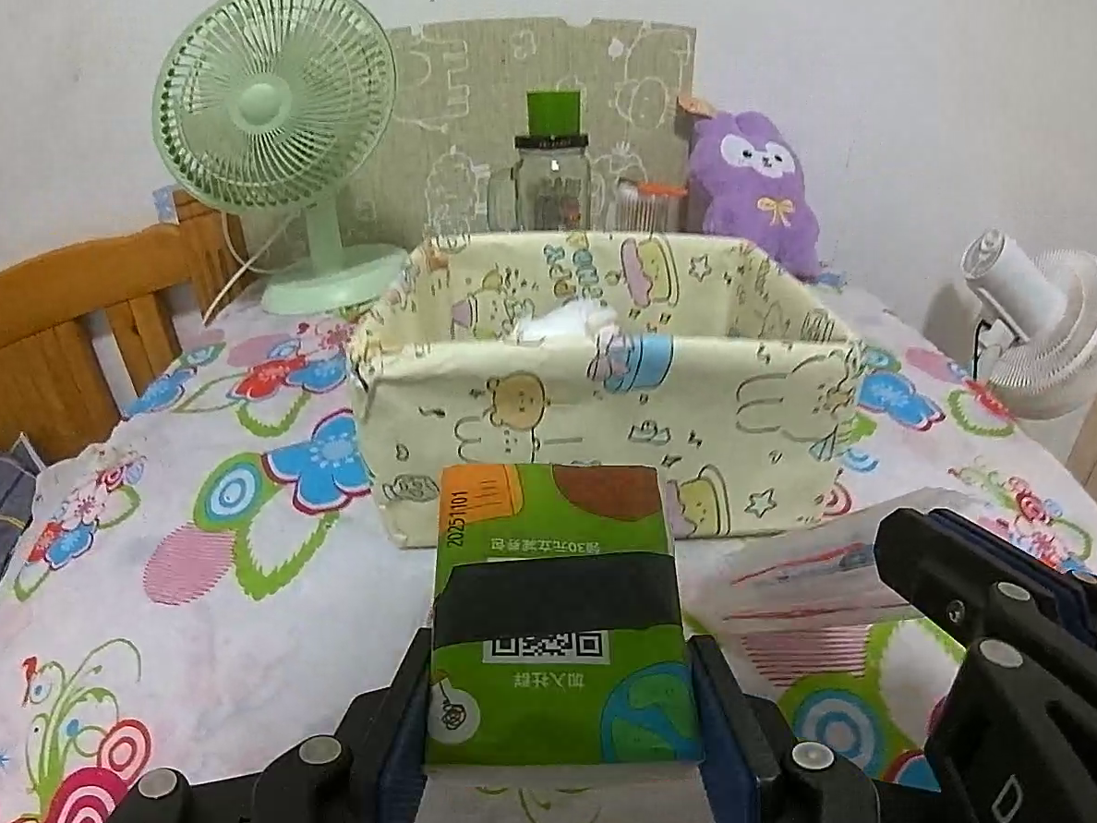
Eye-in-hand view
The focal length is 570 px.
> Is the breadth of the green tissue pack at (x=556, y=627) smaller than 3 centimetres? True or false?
false
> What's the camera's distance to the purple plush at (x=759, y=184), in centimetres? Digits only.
51
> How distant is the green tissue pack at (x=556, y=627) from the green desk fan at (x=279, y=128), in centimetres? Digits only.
45
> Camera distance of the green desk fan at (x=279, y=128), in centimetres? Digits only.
34
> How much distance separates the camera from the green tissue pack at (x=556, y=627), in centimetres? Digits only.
11
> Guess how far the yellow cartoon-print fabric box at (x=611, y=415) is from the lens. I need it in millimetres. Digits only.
202
